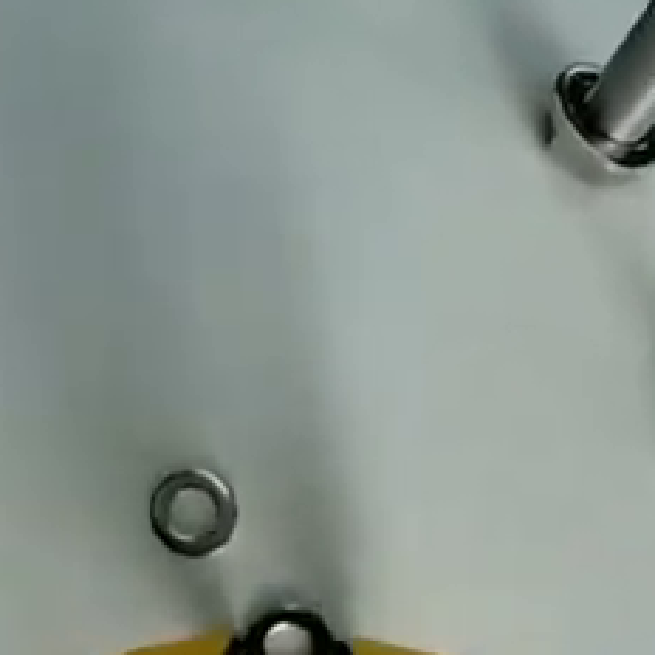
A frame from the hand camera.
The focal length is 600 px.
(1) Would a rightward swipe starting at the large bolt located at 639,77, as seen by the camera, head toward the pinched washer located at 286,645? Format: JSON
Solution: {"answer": "no"}
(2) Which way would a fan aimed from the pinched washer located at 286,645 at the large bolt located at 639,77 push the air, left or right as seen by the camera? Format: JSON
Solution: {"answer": "right"}
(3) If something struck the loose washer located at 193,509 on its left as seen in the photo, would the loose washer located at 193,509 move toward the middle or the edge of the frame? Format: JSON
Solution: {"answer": "the middle"}
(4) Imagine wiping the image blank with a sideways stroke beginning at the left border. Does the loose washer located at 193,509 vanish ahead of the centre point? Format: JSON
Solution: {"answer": "yes"}
